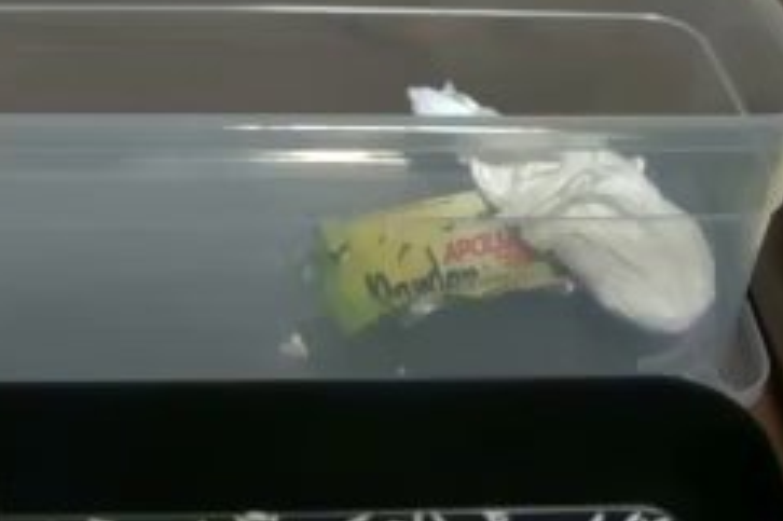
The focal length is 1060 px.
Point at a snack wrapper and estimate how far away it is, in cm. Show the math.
Pixel: (425, 260)
Edges: (318, 281), (514, 238)
Span in the image = sqrt((514 - 318)^2 + (281 - 238)^2) = 201 px
Physical span ≈ 5.5 cm
Distance = focal length * physical span / span in the image = 1060 * 5.5 / 201 = 29.0 cm
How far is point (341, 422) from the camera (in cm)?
26.5
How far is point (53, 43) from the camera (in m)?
0.376
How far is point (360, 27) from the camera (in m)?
0.380
